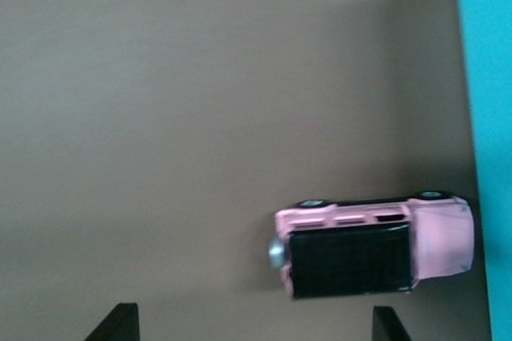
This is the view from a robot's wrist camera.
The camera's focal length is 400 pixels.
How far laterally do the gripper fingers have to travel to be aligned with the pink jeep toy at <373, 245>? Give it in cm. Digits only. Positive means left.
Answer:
-5
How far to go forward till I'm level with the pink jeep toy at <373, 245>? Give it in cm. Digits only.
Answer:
3
